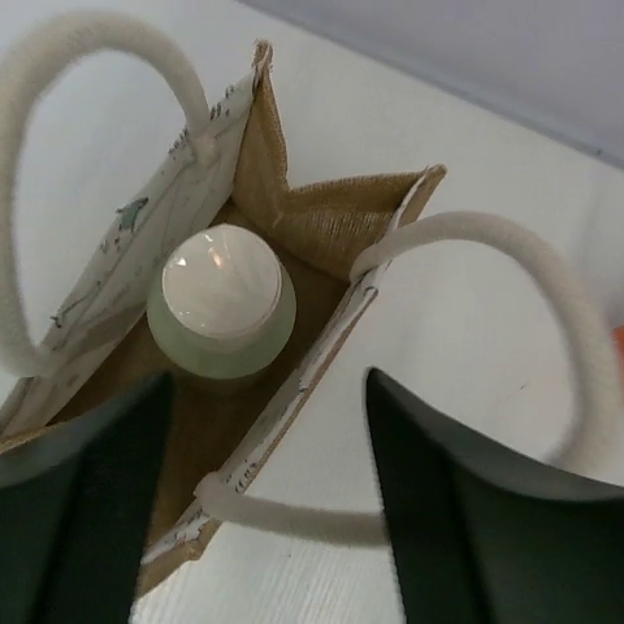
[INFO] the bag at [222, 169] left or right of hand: left
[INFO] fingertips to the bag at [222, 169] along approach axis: 0.139 m
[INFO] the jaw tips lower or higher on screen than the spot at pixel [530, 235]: lower
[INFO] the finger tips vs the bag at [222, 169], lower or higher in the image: lower
